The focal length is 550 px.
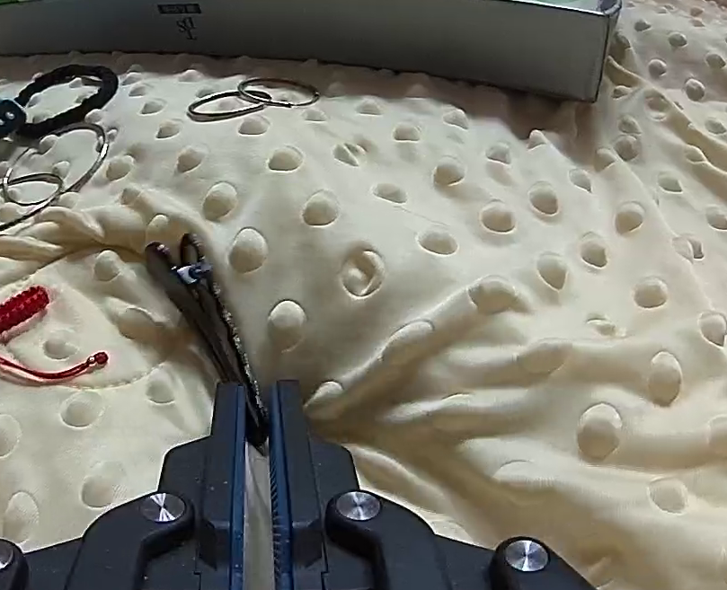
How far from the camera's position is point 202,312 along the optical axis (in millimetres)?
127

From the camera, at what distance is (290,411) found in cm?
10.6

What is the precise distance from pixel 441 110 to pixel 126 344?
12.4 cm

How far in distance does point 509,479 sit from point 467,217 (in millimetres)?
68

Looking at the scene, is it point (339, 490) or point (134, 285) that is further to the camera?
point (134, 285)

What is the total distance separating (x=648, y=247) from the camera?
0.470 ft

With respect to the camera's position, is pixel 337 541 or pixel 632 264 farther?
pixel 632 264

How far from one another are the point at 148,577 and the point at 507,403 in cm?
7.3

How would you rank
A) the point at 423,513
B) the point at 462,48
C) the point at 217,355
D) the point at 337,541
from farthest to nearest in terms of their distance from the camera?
1. the point at 462,48
2. the point at 217,355
3. the point at 423,513
4. the point at 337,541

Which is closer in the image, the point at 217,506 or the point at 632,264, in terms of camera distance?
the point at 217,506

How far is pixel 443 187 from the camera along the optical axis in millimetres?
149

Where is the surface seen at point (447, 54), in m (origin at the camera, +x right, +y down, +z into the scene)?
(0.035, -0.089, 0.193)

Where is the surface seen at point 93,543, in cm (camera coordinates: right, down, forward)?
(-3.6, 3.6, 6.5)

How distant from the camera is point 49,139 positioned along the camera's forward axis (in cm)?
18.1

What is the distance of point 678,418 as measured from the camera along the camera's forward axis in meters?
0.102

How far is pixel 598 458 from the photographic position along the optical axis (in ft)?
0.322

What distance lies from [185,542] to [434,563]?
1.45 inches

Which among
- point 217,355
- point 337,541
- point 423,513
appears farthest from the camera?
point 217,355

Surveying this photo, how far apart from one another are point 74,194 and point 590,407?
0.513 ft

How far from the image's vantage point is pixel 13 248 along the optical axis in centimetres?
14.1

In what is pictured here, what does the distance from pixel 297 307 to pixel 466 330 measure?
0.038 meters

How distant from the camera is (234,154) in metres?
0.151

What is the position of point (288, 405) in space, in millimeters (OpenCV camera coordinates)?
(-15, 22, 108)
